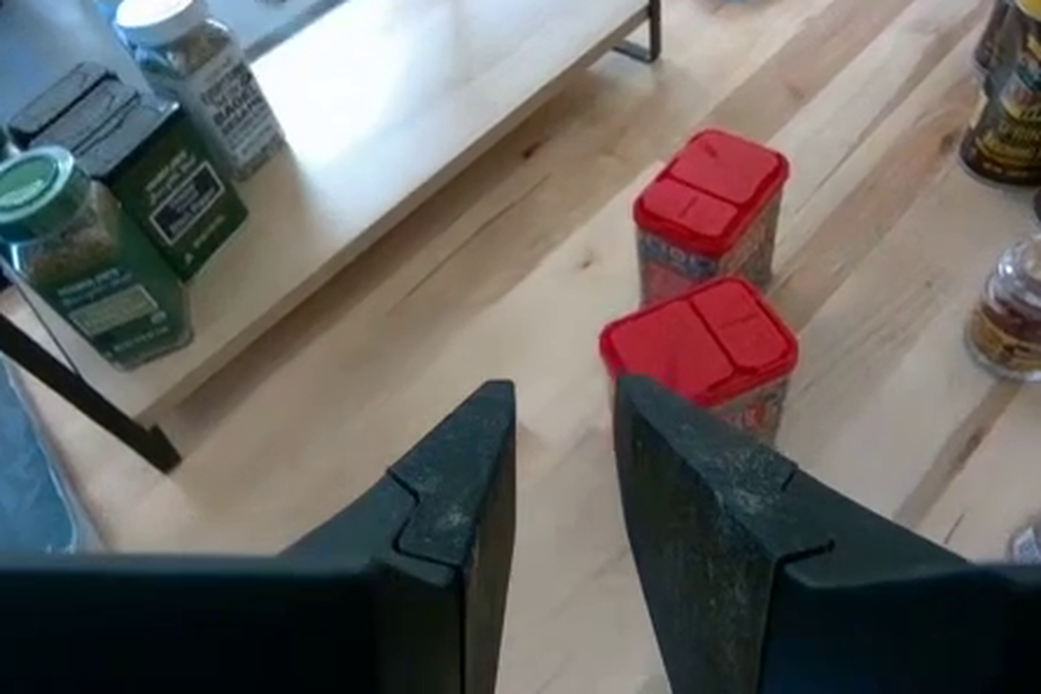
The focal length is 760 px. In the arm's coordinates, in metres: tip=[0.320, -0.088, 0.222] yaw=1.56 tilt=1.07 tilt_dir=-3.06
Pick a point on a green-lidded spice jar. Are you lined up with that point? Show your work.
Green-lidded spice jar: at (78, 251)
Where the gripper would land if lowered straight down: below the picture
Gap right in the picture: about -0.199 m
Gap up in the picture: about 0.156 m
Picture right, in the arm's axes = (cos(yaw), sin(yaw)) = (cos(1.56), sin(1.56)) = (0.011, 1.000)
Picture up, in the arm's axes = (-sin(yaw), cos(yaw)) = (-1.000, 0.011)
Move = gap right * picture right + gap up * picture up = -0.199 * (0.011, 1.000) + 0.156 * (-1.000, 0.011) = (-0.158, -0.197) m
New position = tip + move = (0.320, -0.088) + (-0.158, -0.197) = (0.162, -0.285) m
Distance to move = sqrt((-0.158)^2 + (-0.197)^2) = 0.253 m
Lined up (within 0.02 m)? 0.253 >= 0.02, so no
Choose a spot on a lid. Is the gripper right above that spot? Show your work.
Lid: at (722, 178)
Where the gripper would land if lowered straight down: below the picture
Gap right in the picture: about 0.072 m
Gap up in the picture: about 0.193 m
Picture right, in the arm's axes = (cos(yaw), sin(yaw)) = (cos(1.56), sin(1.56)) = (0.011, 1.000)
Picture up, in the arm's axes = (-sin(yaw), cos(yaw)) = (-1.000, 0.011)
Move = gap right * picture right + gap up * picture up = 0.072 * (0.011, 1.000) + 0.193 * (-1.000, 0.011) = (-0.192, 0.074) m
New position = tip + move = (0.320, -0.088) + (-0.192, 0.074) = (0.128, -0.014) m
Distance to move = sqrt((-0.192)^2 + 0.074^2) = 0.206 m
Lined up (within 0.02 m)? 0.206 >= 0.02, so no
